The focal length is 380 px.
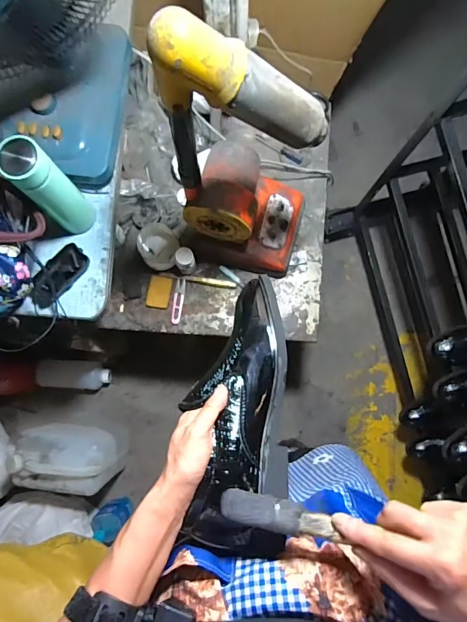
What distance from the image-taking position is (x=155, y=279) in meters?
0.874

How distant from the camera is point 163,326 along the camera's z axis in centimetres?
86.4

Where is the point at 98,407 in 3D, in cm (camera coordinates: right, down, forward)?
(-44.1, 31.6, 119.9)

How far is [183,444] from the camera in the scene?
339 millimetres

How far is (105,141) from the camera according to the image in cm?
68.9

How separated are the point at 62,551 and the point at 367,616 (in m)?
0.740

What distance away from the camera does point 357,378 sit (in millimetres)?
1237

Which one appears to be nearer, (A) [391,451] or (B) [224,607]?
(B) [224,607]

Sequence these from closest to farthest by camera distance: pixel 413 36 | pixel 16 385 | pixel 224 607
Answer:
pixel 224 607
pixel 16 385
pixel 413 36

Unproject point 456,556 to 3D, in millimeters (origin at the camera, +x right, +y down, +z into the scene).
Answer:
(143, 158, 234)

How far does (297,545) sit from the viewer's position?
340 millimetres

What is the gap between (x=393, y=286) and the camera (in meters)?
1.294

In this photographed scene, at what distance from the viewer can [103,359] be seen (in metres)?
1.198

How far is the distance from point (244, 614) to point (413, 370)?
1.104 metres

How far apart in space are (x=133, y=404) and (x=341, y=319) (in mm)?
755

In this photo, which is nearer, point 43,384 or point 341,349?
point 43,384

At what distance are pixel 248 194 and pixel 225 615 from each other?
0.604 metres

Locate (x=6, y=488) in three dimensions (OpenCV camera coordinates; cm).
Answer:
(-67.2, 52.8, 105.9)

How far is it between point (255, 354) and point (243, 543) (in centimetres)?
18.4

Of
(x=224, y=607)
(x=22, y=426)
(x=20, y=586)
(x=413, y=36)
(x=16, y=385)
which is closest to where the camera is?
(x=224, y=607)

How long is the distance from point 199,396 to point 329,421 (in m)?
0.903

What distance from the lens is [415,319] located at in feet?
4.101

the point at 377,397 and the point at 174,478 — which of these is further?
the point at 377,397
